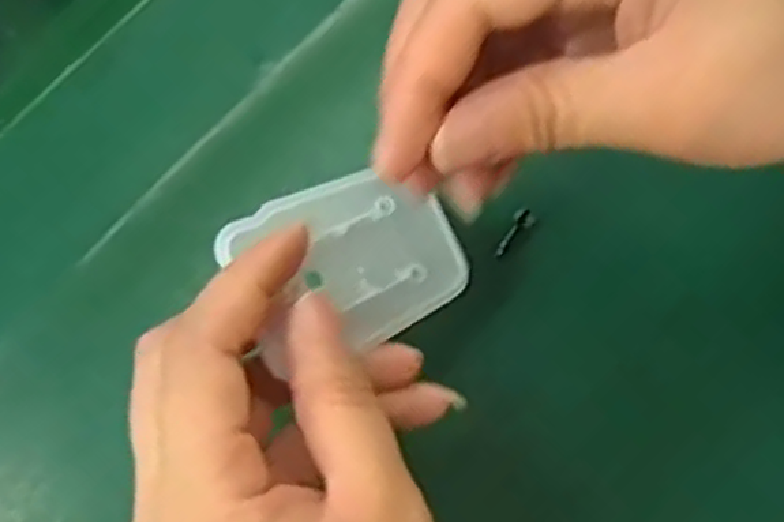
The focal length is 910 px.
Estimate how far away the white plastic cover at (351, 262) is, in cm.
24.6
